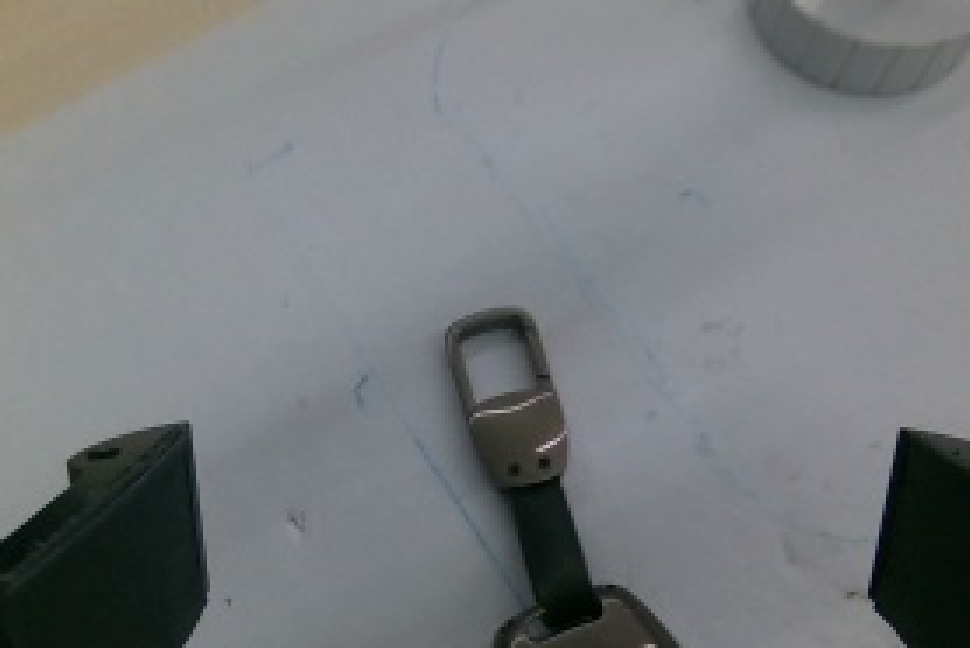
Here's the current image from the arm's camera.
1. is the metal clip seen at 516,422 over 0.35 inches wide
yes
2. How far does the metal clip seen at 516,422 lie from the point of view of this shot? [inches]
6.4 inches
